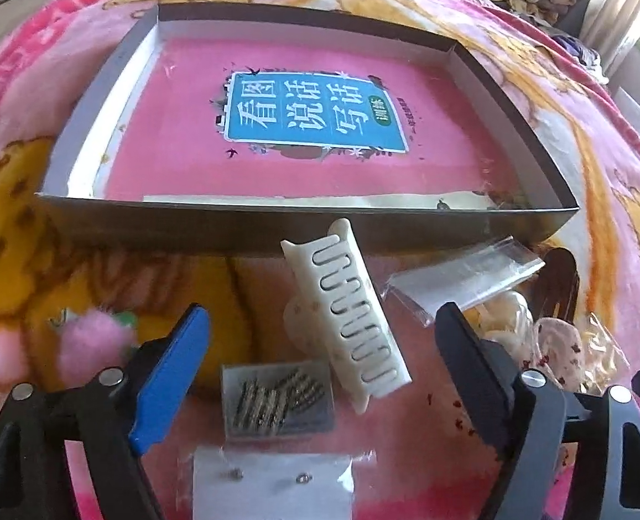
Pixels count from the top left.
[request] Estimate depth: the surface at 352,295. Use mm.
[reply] 127 millimeters or so.
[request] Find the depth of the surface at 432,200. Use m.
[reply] Its depth is about 0.202 meters.
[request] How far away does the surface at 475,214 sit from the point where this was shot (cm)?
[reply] Estimated at 15.1 centimeters.
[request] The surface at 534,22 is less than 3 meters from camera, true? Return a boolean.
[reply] True
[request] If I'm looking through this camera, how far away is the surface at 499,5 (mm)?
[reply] The camera is 1101 millimeters from the surface at 499,5.
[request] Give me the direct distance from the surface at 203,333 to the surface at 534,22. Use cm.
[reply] Around 180.1 centimeters.
